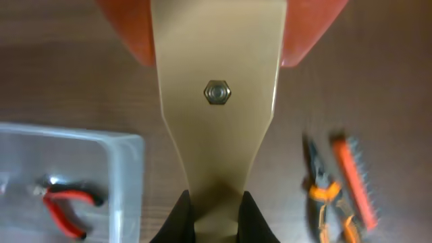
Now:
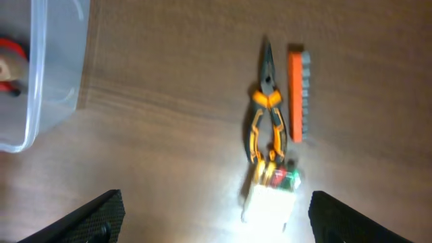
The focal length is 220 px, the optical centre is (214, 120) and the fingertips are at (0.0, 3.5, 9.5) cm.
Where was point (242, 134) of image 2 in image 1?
[309, 232]
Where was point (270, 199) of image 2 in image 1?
out of view
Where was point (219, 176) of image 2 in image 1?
out of view
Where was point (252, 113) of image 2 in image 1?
[315, 211]
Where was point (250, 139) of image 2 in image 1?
[320, 236]
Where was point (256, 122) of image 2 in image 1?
[322, 220]
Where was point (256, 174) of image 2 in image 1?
out of view
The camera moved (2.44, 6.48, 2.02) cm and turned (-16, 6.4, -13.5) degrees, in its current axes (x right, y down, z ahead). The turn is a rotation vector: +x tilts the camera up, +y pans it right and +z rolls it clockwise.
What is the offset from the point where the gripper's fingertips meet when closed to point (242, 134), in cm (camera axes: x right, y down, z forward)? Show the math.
In image 1: (309, 232)
Lens distortion: small
Without the rotation = (309, 232) rotated by (16, -6.4, 13.5) degrees = (255, 174)
Shift in y = 174 − 134 = 40 px
Pixels from centre = 174 − 120 = 54 px
Depth = (focal length × move down − pixels from centre × move ahead) / shift = (220 × 6.48 − 54 × 2.02) / 40 = (1425.6 − 109.08) / 40 = 1316.52 / 40 = 32.9 cm
Right of the camera = (x − centre x) × depth / focal length = (242 − 214) × 32.9 / 220 = 4.2 cm
Down from the camera = (y − centre y) × depth / focal length = (134 − 120) × 32.9 / 220 = 2.1 cm
From the fingertips = (right, down, depth) − fingertips = (4.2, 2.1, 32.9) − (0.0, 3.5, 9.5) = (4.2, -1.4, 23.4) cm
Would closing now pinch that exact spot? no
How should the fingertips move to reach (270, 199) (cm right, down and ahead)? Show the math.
In image 1: out of view, so can't triangulate
Depth ≈ 32.6 cm
Right of the camera = (x − centre x) × depth / focal length = (270 − 214) × 32.6 / 220 = 8.3 cm
Down from the camera = (y − centre y) × depth / focal length = (199 − 120) × 32.6 / 220 = 11.7 cm
From the fingertips = (right, down, depth) − fingertips = (8.3, 11.7, 32.6) − (0.0, 3.5, 9.5) = (8.3, 8.2, 23.1) cm
Would closing now pinch that exact spot? no
